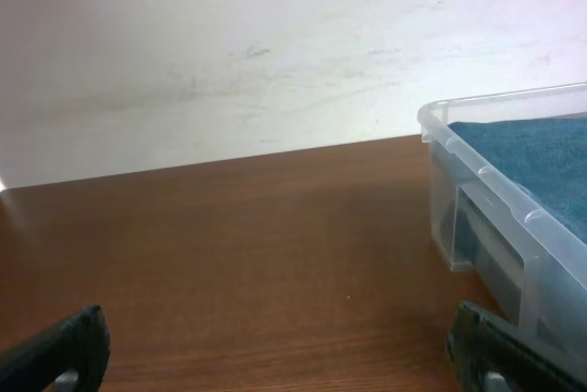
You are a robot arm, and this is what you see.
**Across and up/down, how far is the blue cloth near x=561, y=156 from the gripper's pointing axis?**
Right 23.1 centimetres, then down 2.4 centimetres

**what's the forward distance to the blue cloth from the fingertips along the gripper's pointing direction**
About 20.3 centimetres

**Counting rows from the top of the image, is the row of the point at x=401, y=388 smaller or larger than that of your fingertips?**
Larger

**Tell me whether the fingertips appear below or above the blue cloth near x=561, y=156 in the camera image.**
Below

